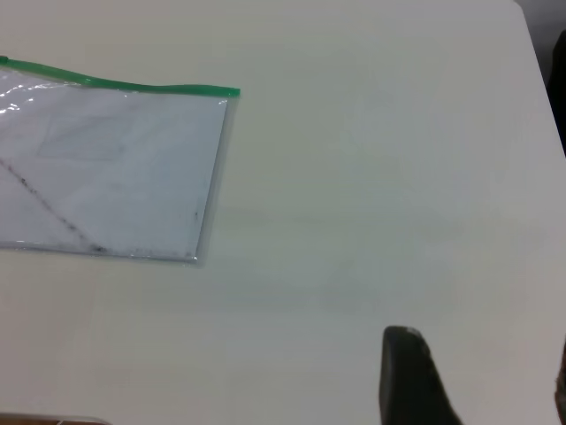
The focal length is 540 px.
Question: point (x=501, y=392) or point (x=343, y=168) nearer to camera
Answer in a sentence.
Answer: It looks like point (x=501, y=392) is nearer.

Question: I'd like to know which is nearer the camera: point (x=118, y=76) or point (x=547, y=277). Answer in a sentence.
Answer: Point (x=547, y=277) is nearer the lens.

Question: Please tell me whether point (x=133, y=399) or point (x=171, y=79) is farther from the camera. Tell me briefly.
Answer: Point (x=171, y=79).

Question: What's the depth to point (x=504, y=320)? I need it in inches. Answer in a sentence.
Answer: It's roughly 19.4 in from the lens.

Question: Tell me the distance between point (x=343, y=168) and point (x=118, y=76). I need it in inches. Answer in a sentence.
Answer: They're about 11.7 in apart.

